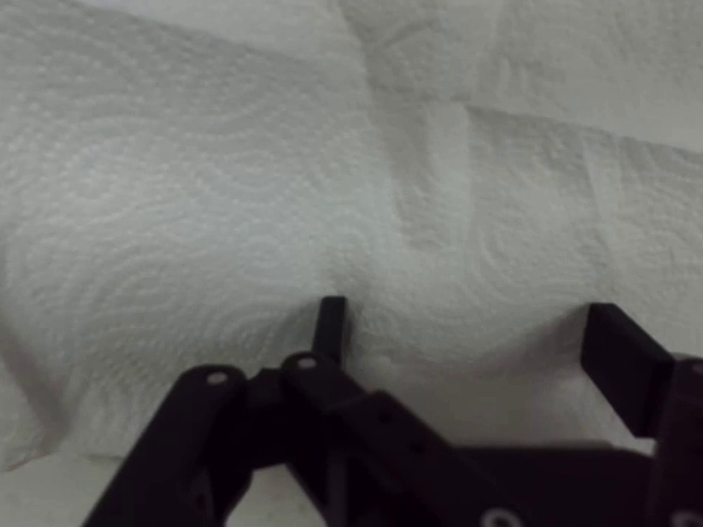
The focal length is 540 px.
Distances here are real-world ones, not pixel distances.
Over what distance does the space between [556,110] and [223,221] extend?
94mm

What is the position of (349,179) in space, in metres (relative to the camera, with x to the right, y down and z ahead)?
(0.000, -0.023, 0.145)

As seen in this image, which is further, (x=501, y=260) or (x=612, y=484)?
(x=501, y=260)

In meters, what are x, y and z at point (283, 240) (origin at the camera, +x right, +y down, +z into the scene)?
(-0.019, -0.006, 0.150)

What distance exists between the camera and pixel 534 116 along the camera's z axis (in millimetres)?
139

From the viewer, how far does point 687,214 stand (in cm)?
14.2

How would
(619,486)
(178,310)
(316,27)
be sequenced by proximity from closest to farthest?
1. (619,486)
2. (316,27)
3. (178,310)

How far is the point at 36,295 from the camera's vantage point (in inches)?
6.16

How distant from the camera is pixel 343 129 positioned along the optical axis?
0.141 m

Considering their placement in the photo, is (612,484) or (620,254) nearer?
(612,484)

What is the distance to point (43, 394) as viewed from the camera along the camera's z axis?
168 mm

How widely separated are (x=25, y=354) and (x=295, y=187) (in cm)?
9.6

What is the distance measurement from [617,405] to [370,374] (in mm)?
68

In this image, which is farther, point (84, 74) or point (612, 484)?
point (84, 74)

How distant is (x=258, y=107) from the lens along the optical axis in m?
0.140

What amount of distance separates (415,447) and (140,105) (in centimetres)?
11.4

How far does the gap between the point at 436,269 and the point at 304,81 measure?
0.061 meters

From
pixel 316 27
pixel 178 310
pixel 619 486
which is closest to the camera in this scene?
pixel 619 486

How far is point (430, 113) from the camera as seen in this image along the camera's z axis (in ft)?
0.457

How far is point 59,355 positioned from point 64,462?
43 millimetres

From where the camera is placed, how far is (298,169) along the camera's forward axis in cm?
14.5

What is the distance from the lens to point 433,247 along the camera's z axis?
0.149 m

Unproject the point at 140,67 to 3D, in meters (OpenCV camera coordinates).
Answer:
(-0.054, -0.051, 0.141)
